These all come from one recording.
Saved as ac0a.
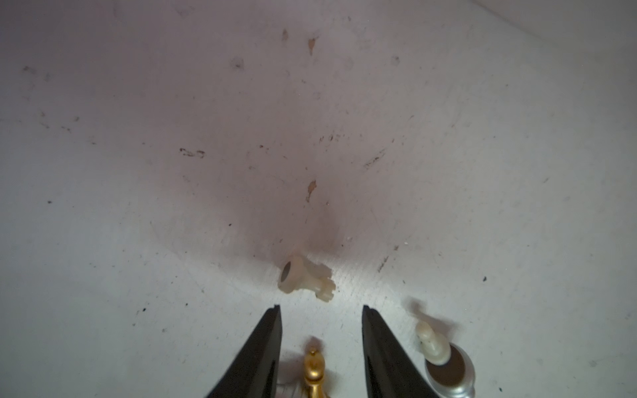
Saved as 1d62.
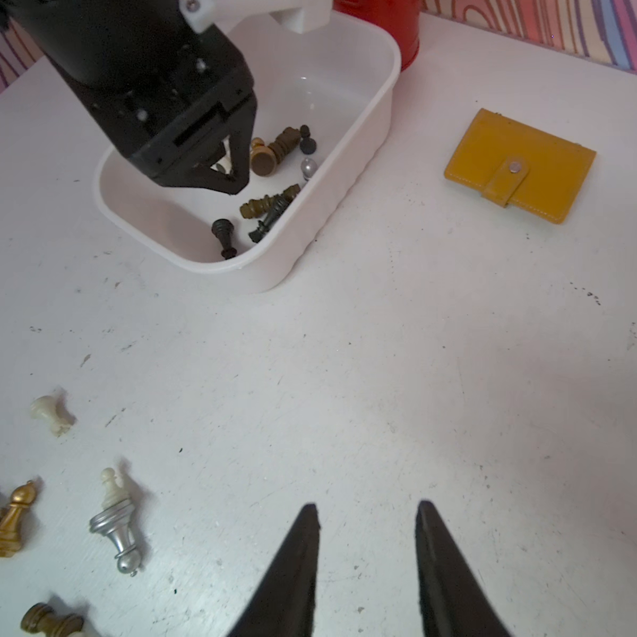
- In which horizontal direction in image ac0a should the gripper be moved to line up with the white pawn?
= right
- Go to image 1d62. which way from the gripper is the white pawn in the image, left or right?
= left
